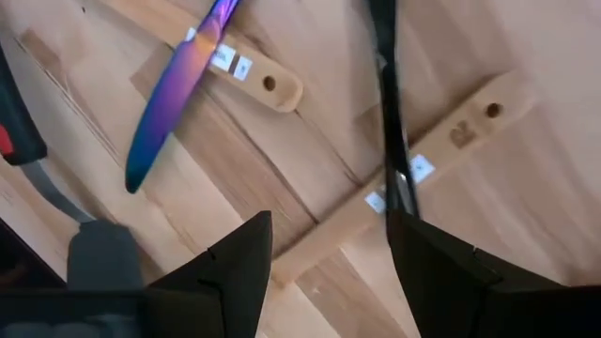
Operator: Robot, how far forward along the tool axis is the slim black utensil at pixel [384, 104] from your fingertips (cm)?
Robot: 7.1cm
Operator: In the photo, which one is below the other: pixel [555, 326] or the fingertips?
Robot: pixel [555, 326]
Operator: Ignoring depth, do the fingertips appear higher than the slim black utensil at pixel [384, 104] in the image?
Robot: no
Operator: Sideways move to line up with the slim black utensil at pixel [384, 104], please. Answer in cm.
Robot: right by 3.2cm
